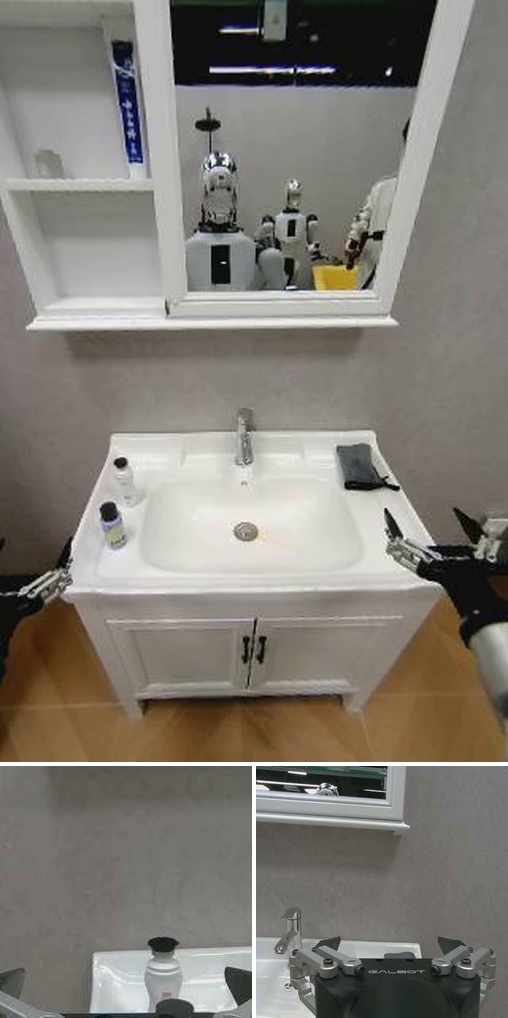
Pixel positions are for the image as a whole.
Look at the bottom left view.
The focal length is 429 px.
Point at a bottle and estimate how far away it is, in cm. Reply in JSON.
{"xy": [164, 976], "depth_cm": 47.7}
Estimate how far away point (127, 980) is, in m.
0.67
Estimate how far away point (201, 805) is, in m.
0.68
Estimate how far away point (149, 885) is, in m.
0.69
